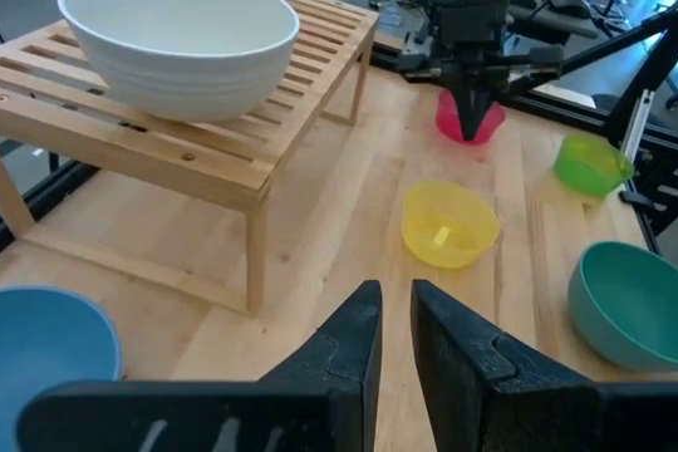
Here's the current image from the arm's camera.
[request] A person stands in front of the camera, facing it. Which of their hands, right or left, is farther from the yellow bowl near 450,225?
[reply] right
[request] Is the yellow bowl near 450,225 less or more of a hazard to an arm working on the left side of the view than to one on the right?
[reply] less
